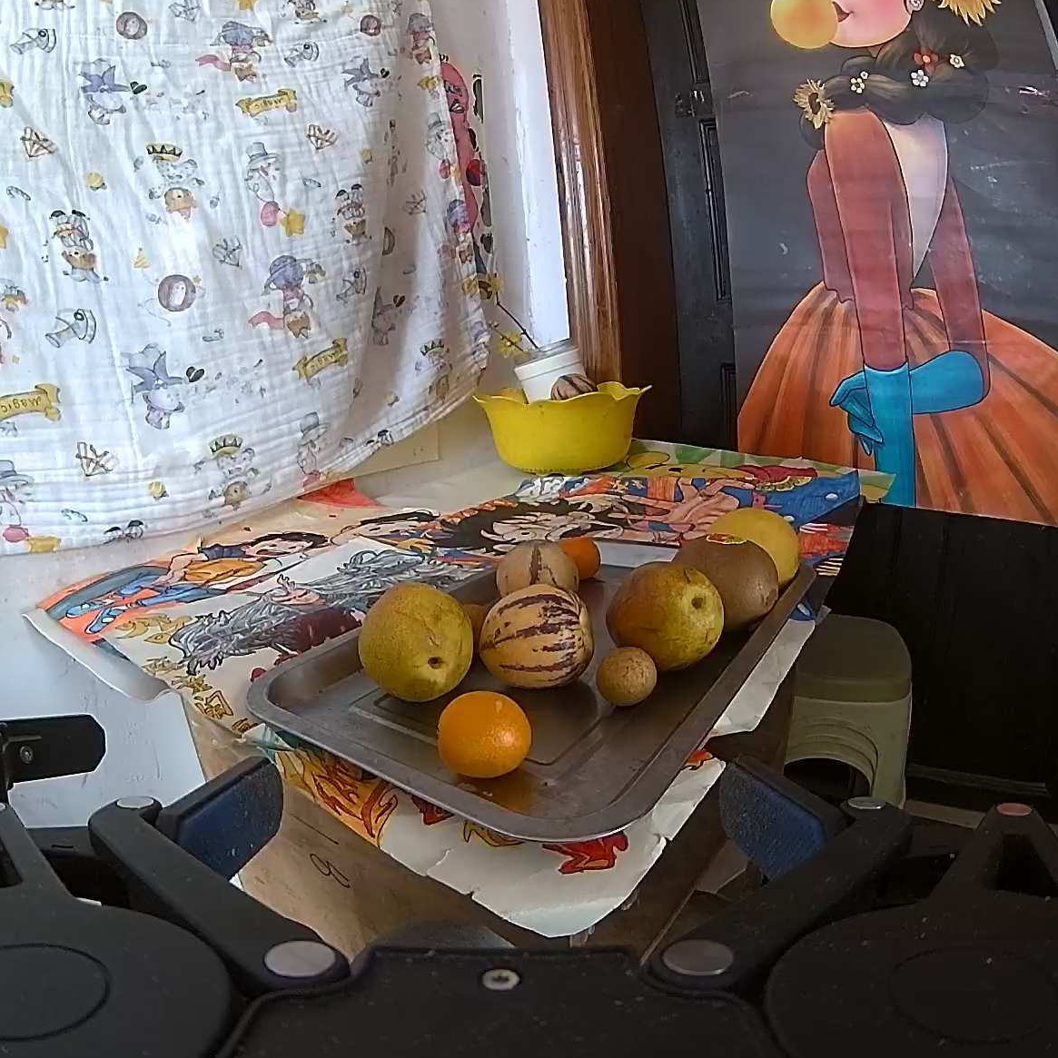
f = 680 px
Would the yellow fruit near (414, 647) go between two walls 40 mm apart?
no

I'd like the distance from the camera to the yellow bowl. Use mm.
about 762 mm

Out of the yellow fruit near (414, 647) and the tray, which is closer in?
the tray

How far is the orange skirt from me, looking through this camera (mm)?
about 799 mm

